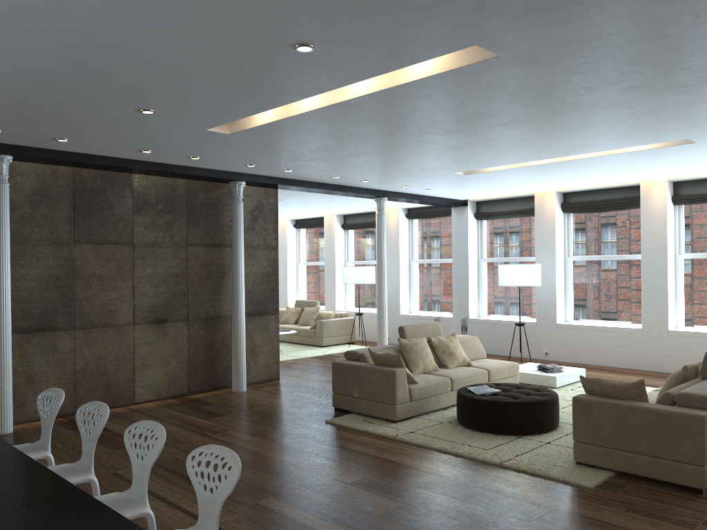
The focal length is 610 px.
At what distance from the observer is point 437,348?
7909 mm

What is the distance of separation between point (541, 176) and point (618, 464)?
16.5 feet

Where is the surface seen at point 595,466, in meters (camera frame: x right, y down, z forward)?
(2.00, 1.66, 5.05)

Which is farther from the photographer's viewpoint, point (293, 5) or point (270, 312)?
point (270, 312)

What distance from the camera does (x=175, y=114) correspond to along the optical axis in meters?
5.19

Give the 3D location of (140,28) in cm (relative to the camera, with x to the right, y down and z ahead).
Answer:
(-116, -129, 334)

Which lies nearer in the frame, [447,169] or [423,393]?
[423,393]

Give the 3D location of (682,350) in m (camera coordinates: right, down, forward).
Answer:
(5.01, 1.30, 9.33)

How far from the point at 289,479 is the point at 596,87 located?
3815mm

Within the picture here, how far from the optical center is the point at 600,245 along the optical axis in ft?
34.8

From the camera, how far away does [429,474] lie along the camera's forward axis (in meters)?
4.96

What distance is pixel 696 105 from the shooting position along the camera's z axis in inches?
200

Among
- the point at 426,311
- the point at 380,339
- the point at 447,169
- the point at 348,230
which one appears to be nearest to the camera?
the point at 447,169

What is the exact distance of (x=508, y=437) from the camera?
19.5 ft

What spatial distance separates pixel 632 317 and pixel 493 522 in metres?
7.24

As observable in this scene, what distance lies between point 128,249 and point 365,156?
3167 millimetres

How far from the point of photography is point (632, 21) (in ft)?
10.8

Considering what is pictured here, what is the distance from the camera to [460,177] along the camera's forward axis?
898cm

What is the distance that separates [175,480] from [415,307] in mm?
9059

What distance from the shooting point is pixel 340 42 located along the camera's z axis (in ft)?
11.7

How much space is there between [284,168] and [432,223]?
5.79 m

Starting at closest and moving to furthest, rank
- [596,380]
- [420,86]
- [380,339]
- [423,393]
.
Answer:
[420,86] < [596,380] < [423,393] < [380,339]

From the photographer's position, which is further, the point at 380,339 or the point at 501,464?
the point at 380,339
